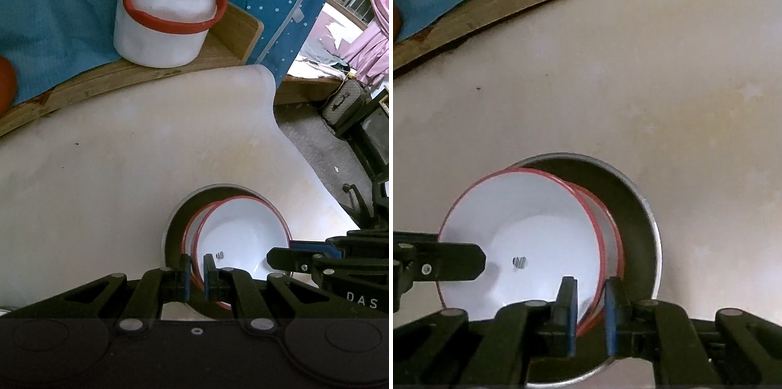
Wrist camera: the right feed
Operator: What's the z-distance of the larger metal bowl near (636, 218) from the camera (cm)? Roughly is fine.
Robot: Approx. 18 cm.
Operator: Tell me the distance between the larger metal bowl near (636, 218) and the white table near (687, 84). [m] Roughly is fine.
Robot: Approx. 0.13 m.
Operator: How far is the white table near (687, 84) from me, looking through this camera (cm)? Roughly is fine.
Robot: Approx. 26 cm.
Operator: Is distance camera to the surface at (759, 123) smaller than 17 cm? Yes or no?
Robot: No.
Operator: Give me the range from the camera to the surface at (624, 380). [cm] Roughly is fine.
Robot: Approx. 18 cm.
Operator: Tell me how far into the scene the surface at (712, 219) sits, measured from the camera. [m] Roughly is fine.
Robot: Approx. 0.22 m.
